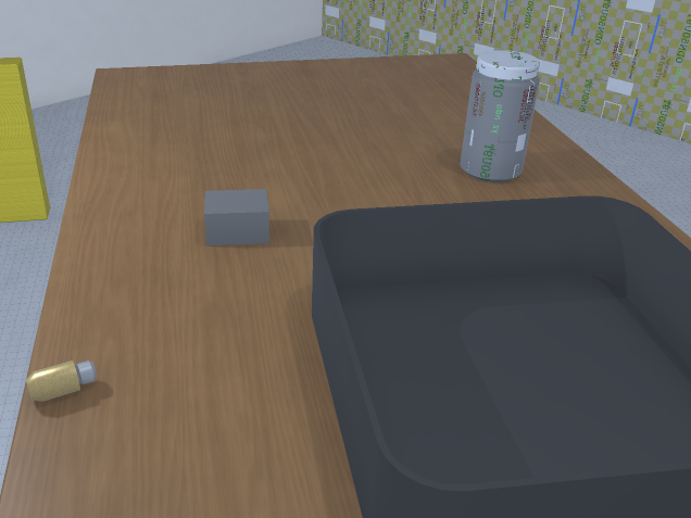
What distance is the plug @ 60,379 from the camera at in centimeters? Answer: Approximately 52.3 cm
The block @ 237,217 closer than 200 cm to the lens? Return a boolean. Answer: True
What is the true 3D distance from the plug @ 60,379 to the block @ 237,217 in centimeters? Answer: Approximately 25.3 cm
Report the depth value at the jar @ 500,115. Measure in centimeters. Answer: Approximately 82.7 cm
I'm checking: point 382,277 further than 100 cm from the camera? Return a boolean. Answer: False
